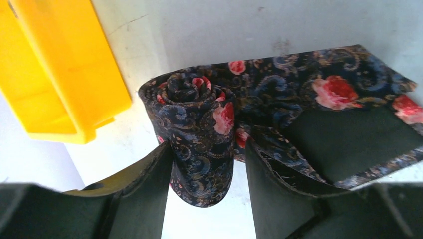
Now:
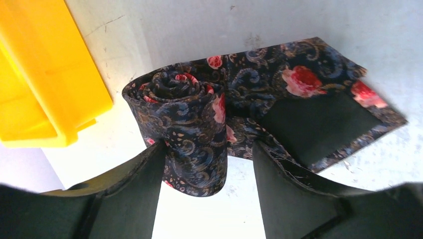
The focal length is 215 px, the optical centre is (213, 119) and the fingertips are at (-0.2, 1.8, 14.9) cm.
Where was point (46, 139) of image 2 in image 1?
[67, 135]
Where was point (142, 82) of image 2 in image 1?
[163, 81]
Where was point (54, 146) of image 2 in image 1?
[73, 142]
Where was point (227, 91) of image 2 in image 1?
[249, 98]
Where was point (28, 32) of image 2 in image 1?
[54, 30]
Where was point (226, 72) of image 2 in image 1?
[249, 79]
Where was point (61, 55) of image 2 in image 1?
[84, 53]
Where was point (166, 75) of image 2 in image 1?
[184, 77]
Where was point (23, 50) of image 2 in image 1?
[48, 48]
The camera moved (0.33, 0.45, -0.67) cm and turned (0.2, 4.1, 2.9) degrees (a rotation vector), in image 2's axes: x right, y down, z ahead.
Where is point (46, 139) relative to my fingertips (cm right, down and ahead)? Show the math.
In image 1: (67, 135)
Lens distortion: small
With the camera's turn undone = (67, 135) rotated by (-0.2, -4.1, -2.9) degrees = (44, 145)
Parallax in y = 145 - 139 = 6 px, too small to triangulate
Depth ~ 20.2 cm
Right of the camera = (x - centre x) * depth / focal length = (46 - 213) * 20.2 / 215 = -15.7 cm
Down from the camera = (y - centre y) * depth / focal length = (139 - 119) * 20.2 / 215 = 1.9 cm
From the fingertips = (right, down, depth) - fingertips = (-15.7, 1.9, 20.2) - (-0.2, 1.8, 14.9) = (-15.5, 0.1, 5.3) cm
Between the fingers? no
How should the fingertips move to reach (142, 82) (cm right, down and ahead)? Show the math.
In image 1: (163, 81)
Lens distortion: small
With the camera's turn undone = (163, 81) rotated by (-0.2, -4.1, -2.9) degrees = (145, 84)
Parallax in x = 145 - 142 = 3 px, too small to triangulate
Depth ~ 13.7 cm
Right of the camera = (x - centre x) * depth / focal length = (142 - 213) * 13.7 / 215 = -4.5 cm
Down from the camera = (y - centre y) * depth / focal length = (82 - 119) * 13.7 / 215 = -2.4 cm
From the fingertips = (right, down, depth) - fingertips = (-4.5, -2.4, 13.7) - (-0.2, 1.8, 14.9) = (-4.3, -4.2, -1.2) cm
Between the fingers? no
